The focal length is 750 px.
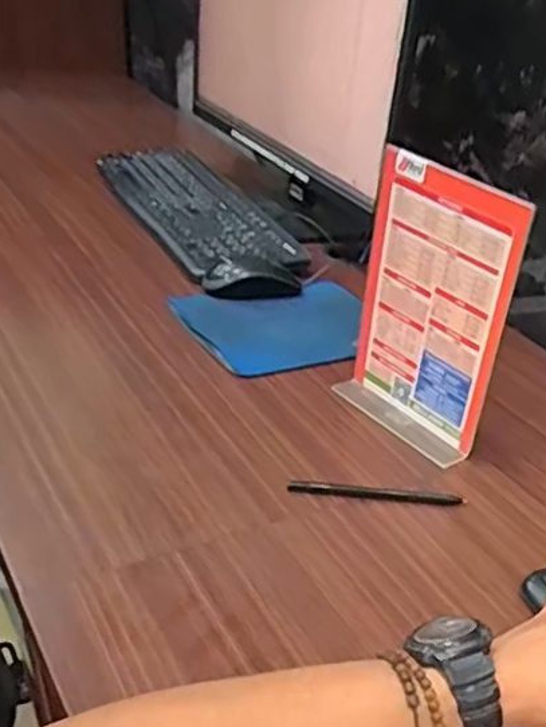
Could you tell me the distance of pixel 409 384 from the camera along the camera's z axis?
0.680 m

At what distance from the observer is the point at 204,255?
3.107ft

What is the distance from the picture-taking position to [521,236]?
553 mm

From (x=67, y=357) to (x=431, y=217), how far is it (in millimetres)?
392

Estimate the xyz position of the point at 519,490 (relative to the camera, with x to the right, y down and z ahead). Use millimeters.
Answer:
(204, 104, 593)

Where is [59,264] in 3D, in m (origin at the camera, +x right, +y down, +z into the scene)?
(-0.250, -0.105, 0.991)

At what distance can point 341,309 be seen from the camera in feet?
2.831

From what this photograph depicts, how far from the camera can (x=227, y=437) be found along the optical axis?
24.97 inches

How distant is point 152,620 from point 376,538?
16.8 centimetres

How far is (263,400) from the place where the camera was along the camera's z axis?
2.285 ft

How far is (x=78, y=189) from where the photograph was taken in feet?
3.723

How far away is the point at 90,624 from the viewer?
0.456 m

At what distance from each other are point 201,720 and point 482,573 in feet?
0.865

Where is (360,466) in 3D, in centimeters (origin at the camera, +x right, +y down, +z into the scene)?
(7.2, 8.6, 61.2)

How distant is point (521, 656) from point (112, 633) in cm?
24.6

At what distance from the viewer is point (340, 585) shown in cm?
47.3
